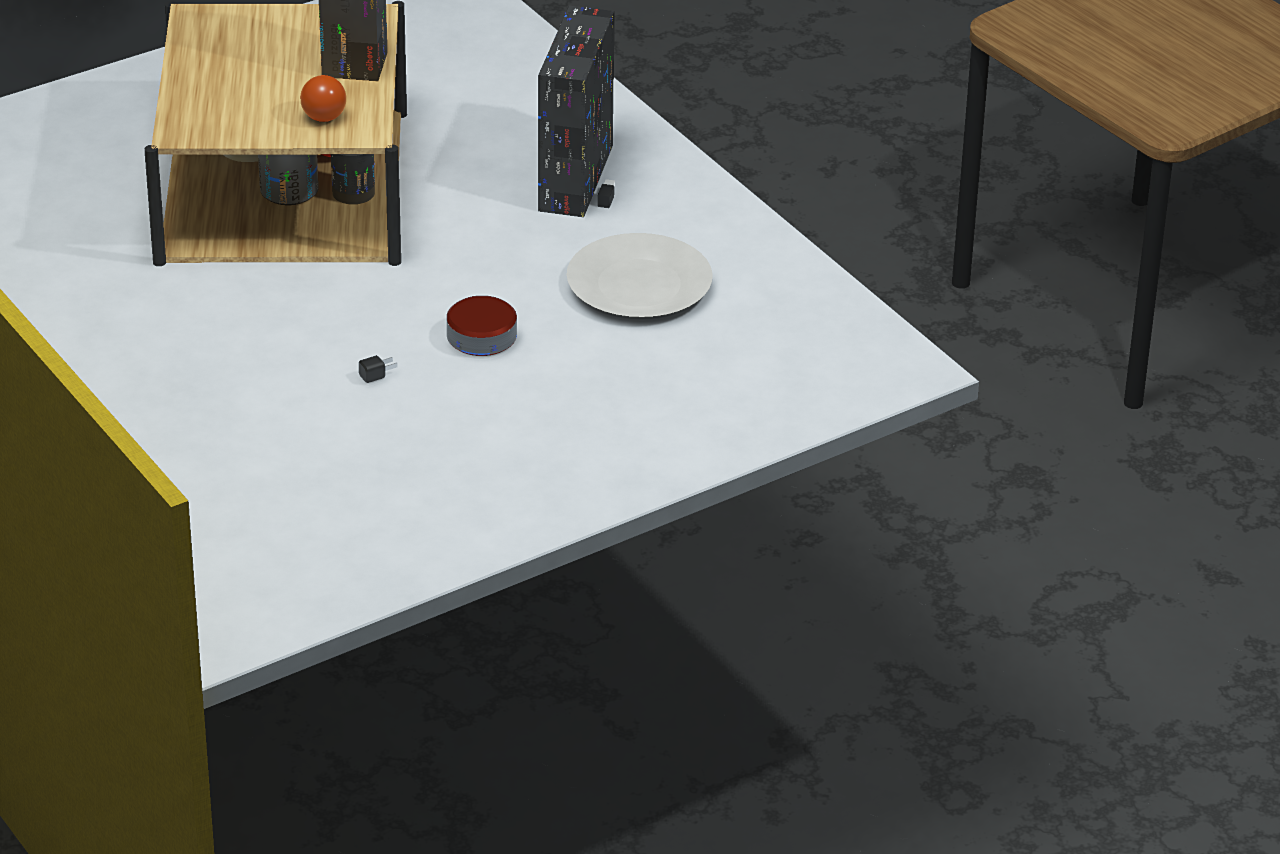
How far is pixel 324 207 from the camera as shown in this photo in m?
4.71

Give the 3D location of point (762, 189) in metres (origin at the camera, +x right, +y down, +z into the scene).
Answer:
(0.194, -0.376, 5.907)

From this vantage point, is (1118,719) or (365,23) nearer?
(365,23)

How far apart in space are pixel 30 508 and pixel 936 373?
1086mm

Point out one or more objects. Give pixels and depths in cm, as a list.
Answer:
- plate [639,274]: 461.3 cm
- plug [606,194]: 472.6 cm

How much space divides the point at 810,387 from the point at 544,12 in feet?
6.66

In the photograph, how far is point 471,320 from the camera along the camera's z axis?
176.26 inches

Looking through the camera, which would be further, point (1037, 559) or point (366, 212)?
point (1037, 559)

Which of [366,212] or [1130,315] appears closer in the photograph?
[366,212]

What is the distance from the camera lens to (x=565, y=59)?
4.63 metres

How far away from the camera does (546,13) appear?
6.32 metres

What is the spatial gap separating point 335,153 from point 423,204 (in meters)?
0.23

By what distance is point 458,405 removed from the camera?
4.40 m

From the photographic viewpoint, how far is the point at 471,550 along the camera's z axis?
418.6 cm

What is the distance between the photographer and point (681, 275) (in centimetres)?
461.0

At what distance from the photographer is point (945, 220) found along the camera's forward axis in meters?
5.85

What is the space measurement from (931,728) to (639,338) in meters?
0.74

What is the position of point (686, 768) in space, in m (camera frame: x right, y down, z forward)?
(0.060, 0.443, 4.832)
